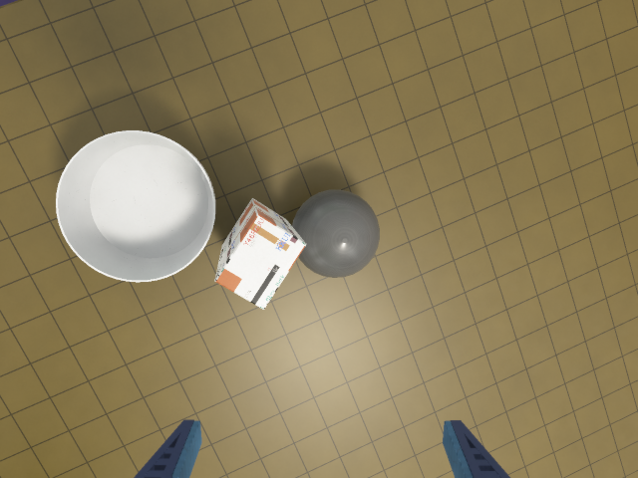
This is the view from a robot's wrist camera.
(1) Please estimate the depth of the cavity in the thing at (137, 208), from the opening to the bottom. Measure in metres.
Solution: 0.05
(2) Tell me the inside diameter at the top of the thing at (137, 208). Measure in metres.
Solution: 0.10
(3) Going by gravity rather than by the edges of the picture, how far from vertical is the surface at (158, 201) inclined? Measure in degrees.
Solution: 90
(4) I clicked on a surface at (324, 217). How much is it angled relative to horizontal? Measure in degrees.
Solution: 38
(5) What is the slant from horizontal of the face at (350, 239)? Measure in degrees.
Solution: 8
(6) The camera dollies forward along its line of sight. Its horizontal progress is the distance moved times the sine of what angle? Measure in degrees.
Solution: 13
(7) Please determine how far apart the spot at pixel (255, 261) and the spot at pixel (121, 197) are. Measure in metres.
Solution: 0.15
